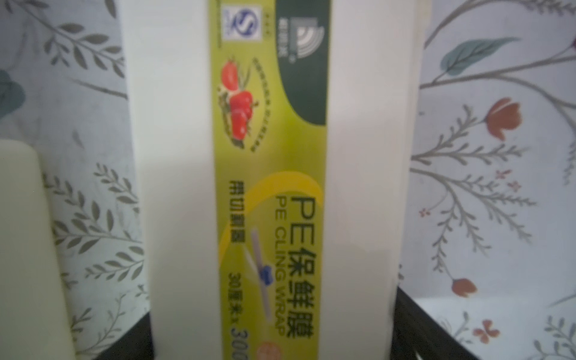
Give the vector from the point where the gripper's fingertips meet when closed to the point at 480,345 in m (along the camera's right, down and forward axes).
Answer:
(0.097, 0.028, 0.006)

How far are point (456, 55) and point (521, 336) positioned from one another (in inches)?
5.15

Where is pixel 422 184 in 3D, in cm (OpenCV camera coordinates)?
(6.2, 0.3, 9.1)

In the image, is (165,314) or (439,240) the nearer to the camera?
(165,314)

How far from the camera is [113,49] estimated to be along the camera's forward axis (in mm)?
85

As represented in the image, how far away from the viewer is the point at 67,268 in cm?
9.8

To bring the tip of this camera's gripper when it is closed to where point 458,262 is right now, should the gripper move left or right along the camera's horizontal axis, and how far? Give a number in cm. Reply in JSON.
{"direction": "right", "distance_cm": 8.1}

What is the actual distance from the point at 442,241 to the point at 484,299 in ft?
0.118

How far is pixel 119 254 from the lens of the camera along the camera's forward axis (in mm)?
97

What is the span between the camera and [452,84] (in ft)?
0.279

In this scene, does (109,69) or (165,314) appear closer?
(165,314)

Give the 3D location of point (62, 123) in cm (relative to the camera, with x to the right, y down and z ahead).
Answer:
(-9.9, -2.2, 8.9)

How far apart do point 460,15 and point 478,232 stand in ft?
0.288

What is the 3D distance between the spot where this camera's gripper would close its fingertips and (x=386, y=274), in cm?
4.7

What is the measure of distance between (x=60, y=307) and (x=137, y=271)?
4.4 cm

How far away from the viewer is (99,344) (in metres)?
0.103

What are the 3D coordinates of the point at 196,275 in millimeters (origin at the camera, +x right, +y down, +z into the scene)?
(-29, 30, 66)

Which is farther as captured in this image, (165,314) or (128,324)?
(128,324)

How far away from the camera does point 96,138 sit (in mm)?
90

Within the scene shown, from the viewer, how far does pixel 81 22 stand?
83 mm

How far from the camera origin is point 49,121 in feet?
0.291

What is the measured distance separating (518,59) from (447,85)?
3.0 centimetres

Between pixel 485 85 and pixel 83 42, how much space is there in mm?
170

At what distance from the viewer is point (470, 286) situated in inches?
3.82

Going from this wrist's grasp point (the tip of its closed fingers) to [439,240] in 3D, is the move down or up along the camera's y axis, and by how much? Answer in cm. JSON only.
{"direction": "up", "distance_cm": 2.3}
